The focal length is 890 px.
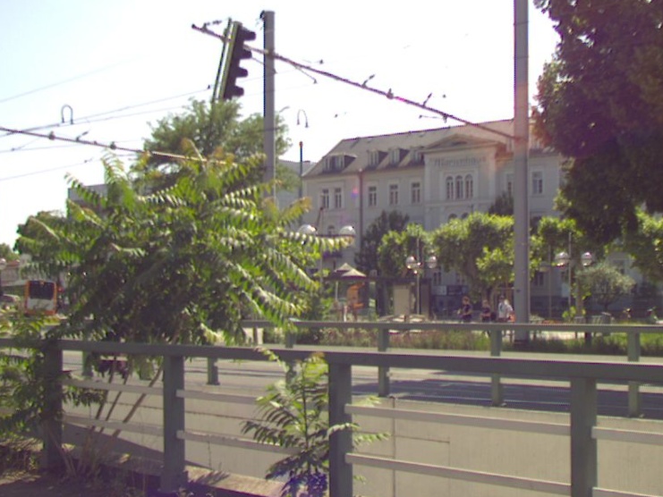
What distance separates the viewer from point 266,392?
11420mm

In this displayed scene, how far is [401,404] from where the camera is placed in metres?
10.1

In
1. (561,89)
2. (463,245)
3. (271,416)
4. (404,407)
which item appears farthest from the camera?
(463,245)

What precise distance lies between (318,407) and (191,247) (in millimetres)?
4463

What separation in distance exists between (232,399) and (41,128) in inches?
475

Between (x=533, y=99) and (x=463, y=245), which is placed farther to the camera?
(x=463, y=245)

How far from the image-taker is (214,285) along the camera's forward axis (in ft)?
22.5

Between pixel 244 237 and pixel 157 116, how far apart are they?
5606 centimetres

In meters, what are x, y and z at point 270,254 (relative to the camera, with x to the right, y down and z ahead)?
(-0.46, 0.05, 6.75)

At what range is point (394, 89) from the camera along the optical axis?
56.8ft

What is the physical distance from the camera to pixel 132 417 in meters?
13.2

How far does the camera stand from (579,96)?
2385cm

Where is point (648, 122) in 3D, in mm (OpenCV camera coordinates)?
(7385, -2846, 21325)

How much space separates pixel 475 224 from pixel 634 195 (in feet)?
110

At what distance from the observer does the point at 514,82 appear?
21683 millimetres

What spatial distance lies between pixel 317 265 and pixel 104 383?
1.97 metres

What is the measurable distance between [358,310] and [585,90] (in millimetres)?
15469

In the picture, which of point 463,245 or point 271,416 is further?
point 463,245

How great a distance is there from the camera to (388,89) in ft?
56.9

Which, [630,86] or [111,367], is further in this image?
[630,86]

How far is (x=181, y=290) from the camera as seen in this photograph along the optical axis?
7.44m

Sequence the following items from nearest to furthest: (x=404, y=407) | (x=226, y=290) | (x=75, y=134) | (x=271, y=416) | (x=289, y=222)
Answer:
(x=289, y=222), (x=226, y=290), (x=404, y=407), (x=271, y=416), (x=75, y=134)

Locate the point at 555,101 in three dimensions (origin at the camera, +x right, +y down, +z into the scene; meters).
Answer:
(5.72, -3.67, 23.37)
